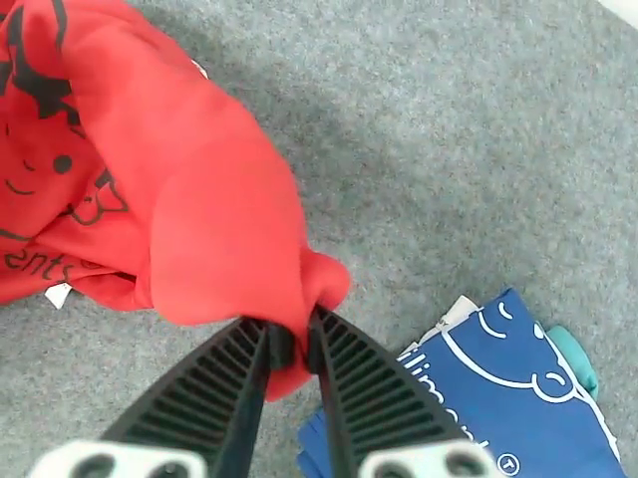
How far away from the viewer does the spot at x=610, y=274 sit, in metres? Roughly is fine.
Somewhere near 0.34 m.

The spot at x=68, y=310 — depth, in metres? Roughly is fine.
0.27 m or so.

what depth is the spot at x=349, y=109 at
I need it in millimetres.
About 301 mm from the camera.

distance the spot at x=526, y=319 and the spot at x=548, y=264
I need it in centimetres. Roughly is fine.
Approximately 8 cm.

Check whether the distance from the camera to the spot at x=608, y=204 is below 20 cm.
no

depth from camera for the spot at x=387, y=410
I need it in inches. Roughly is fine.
Roughly 4 in from the viewpoint.

